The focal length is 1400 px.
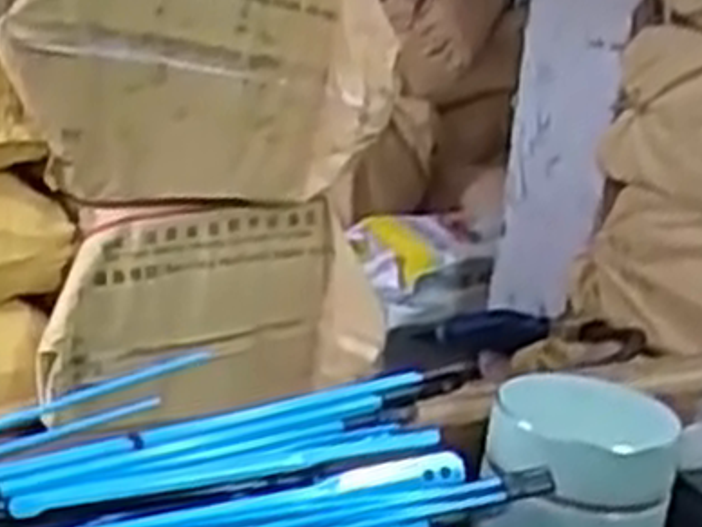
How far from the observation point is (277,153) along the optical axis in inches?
59.35

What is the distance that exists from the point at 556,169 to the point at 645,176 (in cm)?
23.6

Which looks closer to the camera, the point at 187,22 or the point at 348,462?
the point at 348,462

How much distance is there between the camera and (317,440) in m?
0.451

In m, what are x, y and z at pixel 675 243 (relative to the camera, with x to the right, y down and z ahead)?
(0.474, -0.030, 2.184)

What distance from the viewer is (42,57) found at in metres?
1.319

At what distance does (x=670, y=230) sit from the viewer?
2179mm

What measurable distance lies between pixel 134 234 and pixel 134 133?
0.121 meters

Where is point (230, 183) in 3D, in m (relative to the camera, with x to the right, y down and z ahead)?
(-0.127, -0.084, 1.485)

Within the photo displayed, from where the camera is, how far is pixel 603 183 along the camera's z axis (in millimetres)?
2376

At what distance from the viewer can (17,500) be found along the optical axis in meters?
0.403

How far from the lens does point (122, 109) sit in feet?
4.524

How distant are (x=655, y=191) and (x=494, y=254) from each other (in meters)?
0.457

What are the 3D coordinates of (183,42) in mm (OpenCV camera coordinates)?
(-168, -223, 1405)

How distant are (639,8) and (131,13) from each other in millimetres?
1092

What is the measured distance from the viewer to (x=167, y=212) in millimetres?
1465

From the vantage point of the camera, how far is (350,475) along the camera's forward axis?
44.5cm

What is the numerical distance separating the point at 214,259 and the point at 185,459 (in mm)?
1103

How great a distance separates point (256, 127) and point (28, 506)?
3.613 feet

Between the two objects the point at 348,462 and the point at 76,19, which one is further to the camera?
the point at 76,19
